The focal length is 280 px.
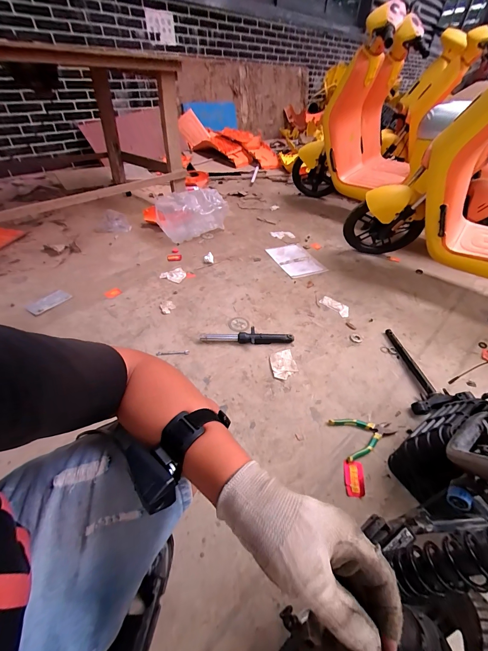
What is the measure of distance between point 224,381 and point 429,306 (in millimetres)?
1135

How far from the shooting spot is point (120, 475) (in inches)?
13.56

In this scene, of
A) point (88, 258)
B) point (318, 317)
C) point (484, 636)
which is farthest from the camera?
point (88, 258)

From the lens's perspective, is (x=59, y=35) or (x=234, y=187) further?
(x=234, y=187)

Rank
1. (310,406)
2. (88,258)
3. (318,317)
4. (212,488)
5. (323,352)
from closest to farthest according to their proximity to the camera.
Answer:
(212,488), (310,406), (323,352), (318,317), (88,258)

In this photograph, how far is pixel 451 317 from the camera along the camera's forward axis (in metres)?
1.352

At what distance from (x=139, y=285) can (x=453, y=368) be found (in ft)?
4.640

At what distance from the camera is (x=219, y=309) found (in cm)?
126.2

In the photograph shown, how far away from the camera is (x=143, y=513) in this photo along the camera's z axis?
342mm

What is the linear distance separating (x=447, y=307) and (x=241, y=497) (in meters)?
1.591

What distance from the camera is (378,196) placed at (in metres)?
1.424

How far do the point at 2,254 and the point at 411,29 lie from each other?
2.767 metres

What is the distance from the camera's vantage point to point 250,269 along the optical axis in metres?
1.552

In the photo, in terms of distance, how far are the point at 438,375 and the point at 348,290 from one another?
1.875 ft

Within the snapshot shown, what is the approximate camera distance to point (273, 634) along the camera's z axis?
1.794ft

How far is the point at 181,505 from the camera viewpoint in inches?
14.37

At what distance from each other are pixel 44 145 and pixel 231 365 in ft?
7.537

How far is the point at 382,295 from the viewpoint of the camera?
144.4 cm

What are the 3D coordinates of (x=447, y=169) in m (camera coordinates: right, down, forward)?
(0.831, -0.637, 1.136)

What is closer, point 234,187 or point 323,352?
point 323,352

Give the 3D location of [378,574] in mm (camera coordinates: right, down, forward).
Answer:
(102, 189, 211)

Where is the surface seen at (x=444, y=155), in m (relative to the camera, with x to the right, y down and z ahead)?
(0.823, -0.697, 1.144)
